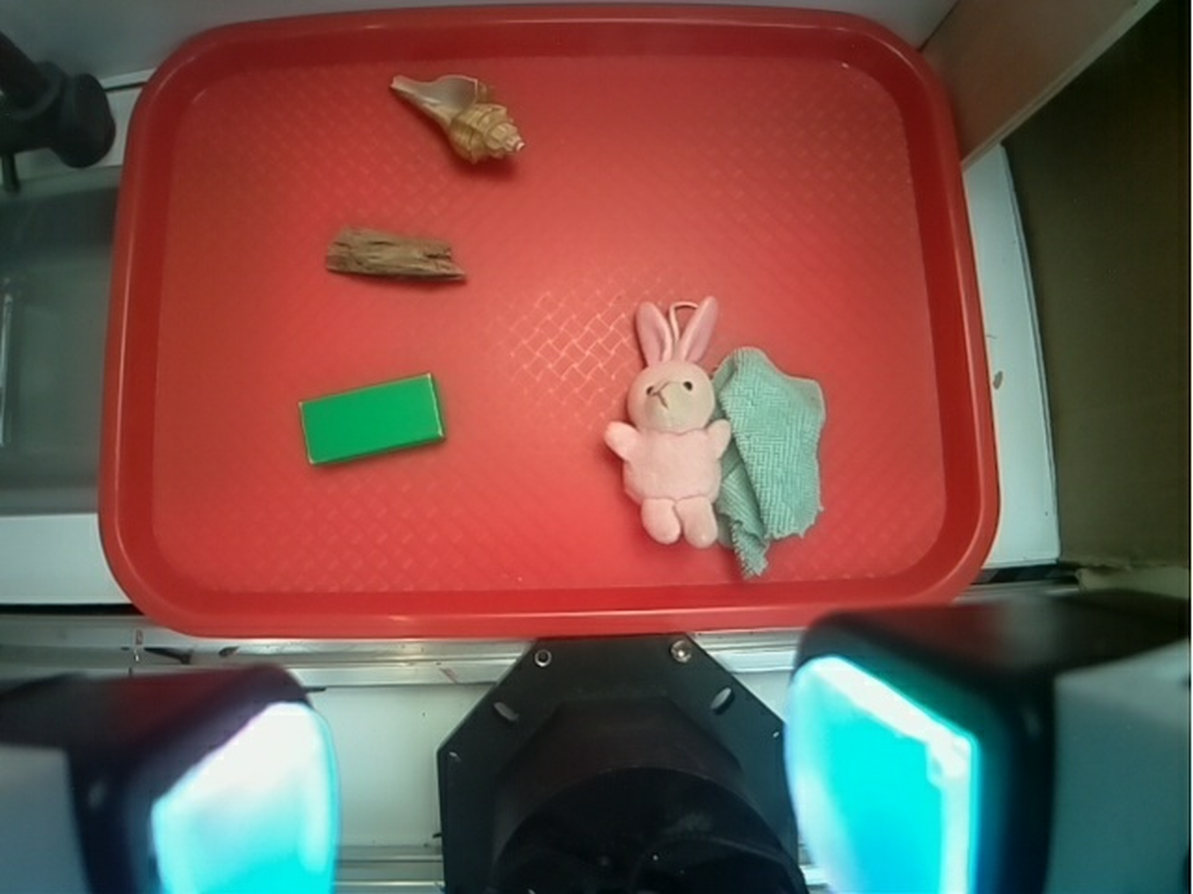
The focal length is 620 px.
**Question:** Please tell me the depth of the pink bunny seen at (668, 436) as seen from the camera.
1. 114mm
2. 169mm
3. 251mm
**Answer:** 3

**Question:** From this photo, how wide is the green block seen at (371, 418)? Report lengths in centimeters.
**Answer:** 3.0cm

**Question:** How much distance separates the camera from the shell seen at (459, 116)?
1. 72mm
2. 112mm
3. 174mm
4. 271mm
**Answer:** 4

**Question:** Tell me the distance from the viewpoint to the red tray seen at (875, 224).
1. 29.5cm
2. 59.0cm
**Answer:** 1

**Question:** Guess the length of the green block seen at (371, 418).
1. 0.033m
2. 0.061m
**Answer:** 2

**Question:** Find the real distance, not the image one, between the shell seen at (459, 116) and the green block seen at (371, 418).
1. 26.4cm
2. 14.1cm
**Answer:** 2

